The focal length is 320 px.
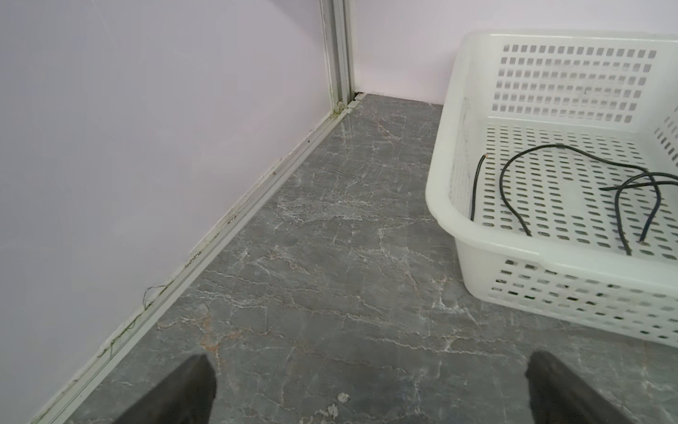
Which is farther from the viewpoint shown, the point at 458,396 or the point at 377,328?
the point at 377,328

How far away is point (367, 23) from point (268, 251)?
1.238 feet

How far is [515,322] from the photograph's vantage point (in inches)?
9.15

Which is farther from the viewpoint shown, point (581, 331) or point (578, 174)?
point (578, 174)

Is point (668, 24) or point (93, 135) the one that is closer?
point (93, 135)

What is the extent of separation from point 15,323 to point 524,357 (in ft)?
1.147

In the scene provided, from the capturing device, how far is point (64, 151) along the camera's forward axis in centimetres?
24.2

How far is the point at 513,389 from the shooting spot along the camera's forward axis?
20.4cm

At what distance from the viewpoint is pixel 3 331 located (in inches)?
9.27

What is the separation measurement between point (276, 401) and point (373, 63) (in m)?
0.473

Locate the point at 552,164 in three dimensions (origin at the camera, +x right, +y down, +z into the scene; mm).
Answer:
(242, -51, 338)

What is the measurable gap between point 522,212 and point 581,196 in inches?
2.74

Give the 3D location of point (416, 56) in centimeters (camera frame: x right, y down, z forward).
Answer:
(12.3, -22.9, 47.9)

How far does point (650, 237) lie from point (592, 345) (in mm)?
125

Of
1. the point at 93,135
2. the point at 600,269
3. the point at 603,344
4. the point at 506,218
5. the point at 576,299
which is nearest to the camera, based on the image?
the point at 600,269

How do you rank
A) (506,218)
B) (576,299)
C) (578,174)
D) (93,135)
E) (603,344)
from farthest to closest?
(578,174)
(506,218)
(93,135)
(603,344)
(576,299)

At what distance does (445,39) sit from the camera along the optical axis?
445 millimetres

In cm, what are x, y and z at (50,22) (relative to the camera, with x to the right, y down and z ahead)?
(-18.8, -11.7, 21.7)

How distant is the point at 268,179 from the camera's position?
1.496 ft

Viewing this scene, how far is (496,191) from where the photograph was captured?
0.317m

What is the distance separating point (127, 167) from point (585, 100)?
504 millimetres

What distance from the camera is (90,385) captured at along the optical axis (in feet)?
0.828

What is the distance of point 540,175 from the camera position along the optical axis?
1.074 feet
